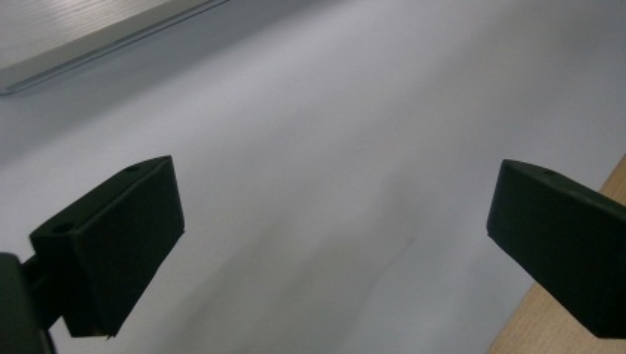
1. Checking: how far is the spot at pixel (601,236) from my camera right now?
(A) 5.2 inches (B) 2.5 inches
(B)
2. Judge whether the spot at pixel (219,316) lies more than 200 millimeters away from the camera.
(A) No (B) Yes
(A)
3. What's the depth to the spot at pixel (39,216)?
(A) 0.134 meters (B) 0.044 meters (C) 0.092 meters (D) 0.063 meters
(A)
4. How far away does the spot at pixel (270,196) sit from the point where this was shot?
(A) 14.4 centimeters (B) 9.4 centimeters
(A)
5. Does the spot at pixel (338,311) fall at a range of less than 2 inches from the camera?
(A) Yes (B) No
(B)
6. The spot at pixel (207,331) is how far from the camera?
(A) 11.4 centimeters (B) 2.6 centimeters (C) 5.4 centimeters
(A)
